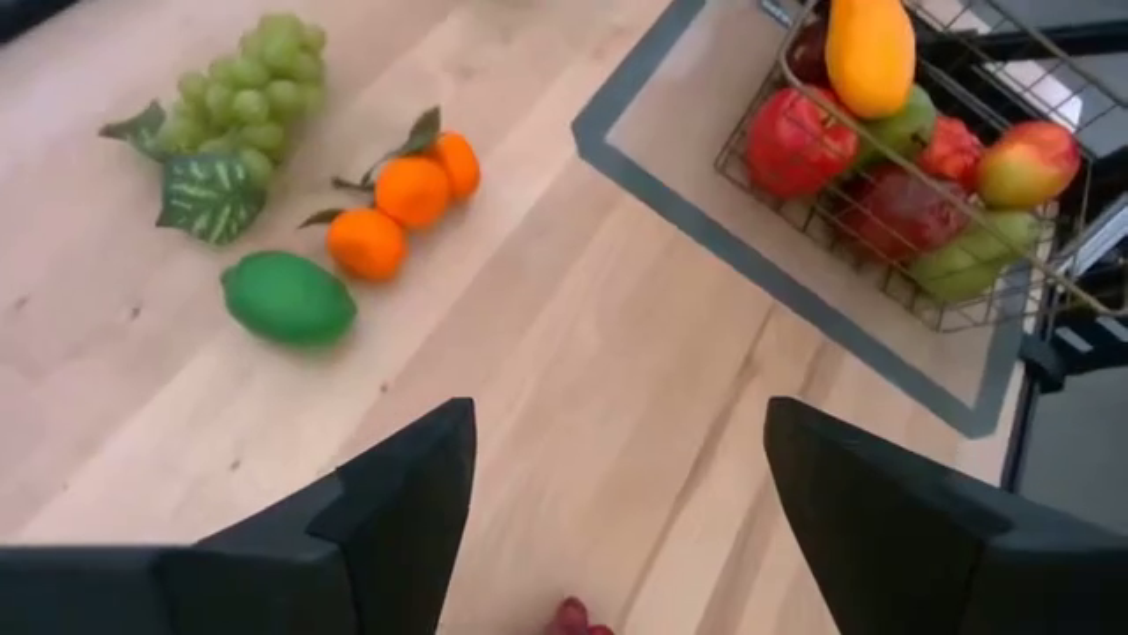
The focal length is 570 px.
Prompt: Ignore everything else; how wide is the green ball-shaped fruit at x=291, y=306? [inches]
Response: roughly 1.8 in

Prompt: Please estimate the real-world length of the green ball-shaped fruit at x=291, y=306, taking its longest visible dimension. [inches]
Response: roughly 2.5 in

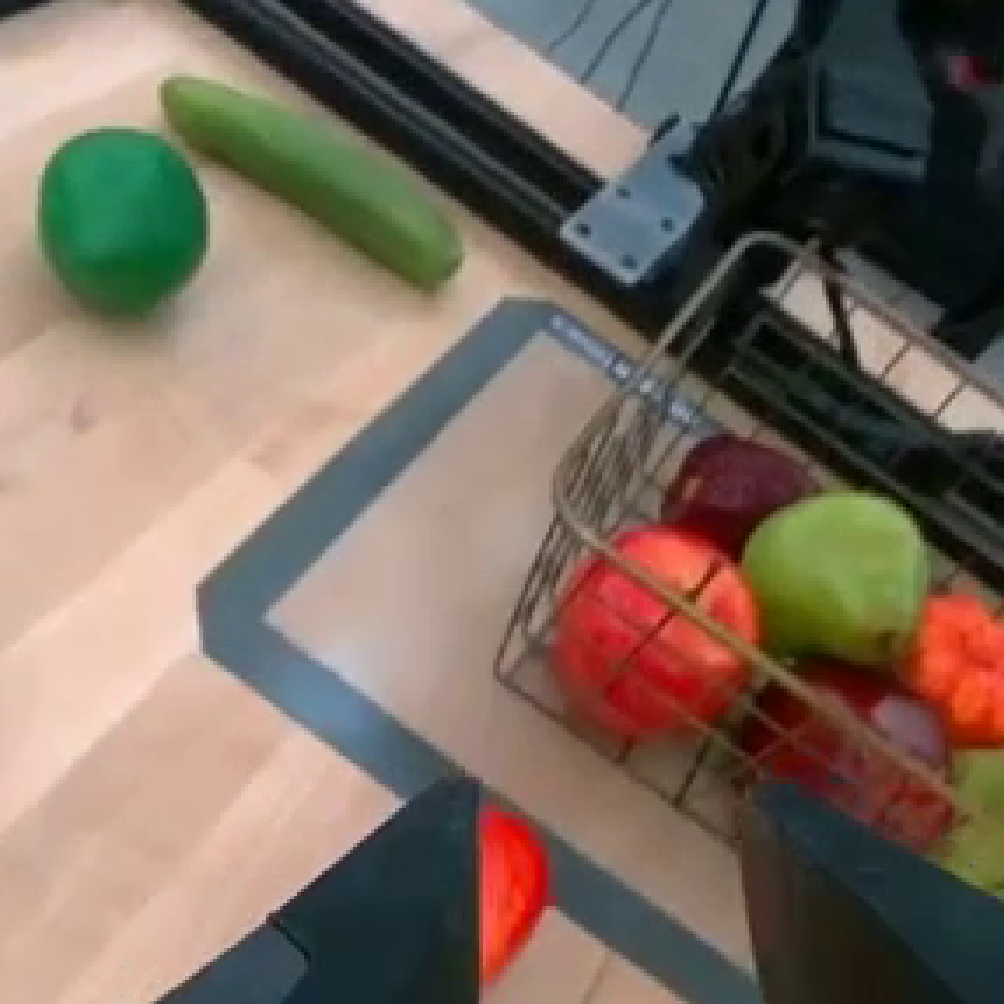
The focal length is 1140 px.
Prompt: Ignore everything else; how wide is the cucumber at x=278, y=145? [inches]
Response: roughly 1.7 in

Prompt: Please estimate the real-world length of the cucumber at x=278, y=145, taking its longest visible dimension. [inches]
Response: roughly 6.4 in

